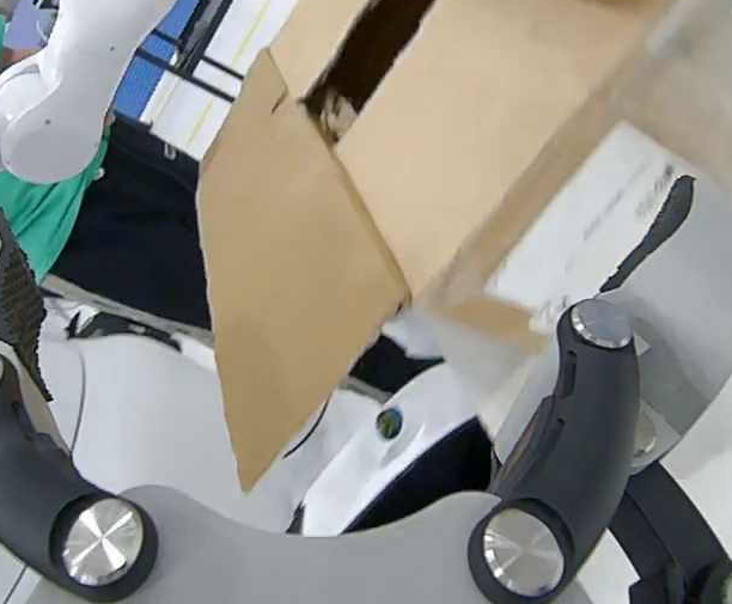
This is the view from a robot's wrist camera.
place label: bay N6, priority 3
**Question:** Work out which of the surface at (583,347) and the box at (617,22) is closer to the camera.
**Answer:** surface at (583,347)

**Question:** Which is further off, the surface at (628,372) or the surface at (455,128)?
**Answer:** surface at (455,128)

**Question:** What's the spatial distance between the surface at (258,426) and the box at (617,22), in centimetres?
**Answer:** 19.8

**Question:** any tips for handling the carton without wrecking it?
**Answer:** Grip the body, not the loose flap

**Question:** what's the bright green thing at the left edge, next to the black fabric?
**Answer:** It looks like a piece of green clothing on a person.

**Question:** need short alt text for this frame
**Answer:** Wrist view of gripper fingers near an open carton

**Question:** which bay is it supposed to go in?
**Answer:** It goes in bay N6.

